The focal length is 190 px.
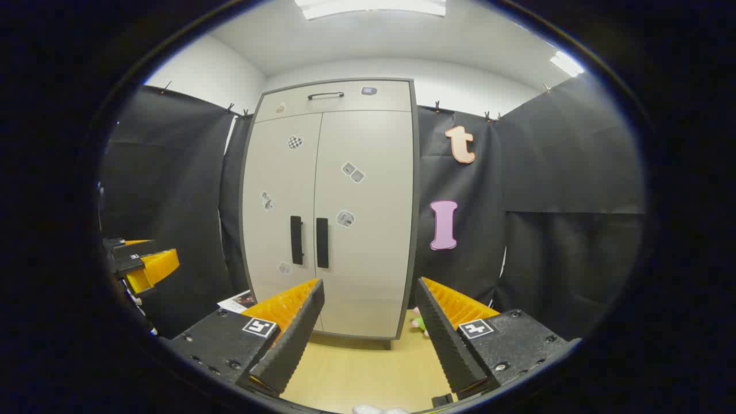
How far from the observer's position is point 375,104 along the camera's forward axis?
0.406 meters

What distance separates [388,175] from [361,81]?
33.3 centimetres

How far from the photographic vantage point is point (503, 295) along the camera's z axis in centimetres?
71.8

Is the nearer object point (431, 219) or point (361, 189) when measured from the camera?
point (361, 189)

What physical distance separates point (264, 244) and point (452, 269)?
0.804 m

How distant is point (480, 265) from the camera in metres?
0.782

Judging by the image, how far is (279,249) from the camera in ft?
1.509

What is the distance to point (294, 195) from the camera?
1.465ft

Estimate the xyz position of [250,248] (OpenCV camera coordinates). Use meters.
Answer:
(-0.364, 0.127, 0.470)

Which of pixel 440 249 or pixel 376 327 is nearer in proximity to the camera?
pixel 376 327

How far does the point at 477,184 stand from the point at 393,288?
70.0 centimetres

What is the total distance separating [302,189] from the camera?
44.3 cm

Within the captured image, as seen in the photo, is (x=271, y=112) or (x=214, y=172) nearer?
(x=271, y=112)

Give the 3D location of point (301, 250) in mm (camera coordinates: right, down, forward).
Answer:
(-176, 116, 444)

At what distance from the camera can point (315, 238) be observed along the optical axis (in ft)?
1.452

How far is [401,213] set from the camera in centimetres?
42.1

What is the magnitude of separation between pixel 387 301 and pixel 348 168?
39.5 centimetres

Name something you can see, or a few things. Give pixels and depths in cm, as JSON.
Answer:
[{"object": "close-set cabinet handles", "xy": [296, 241], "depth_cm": 44.3}]
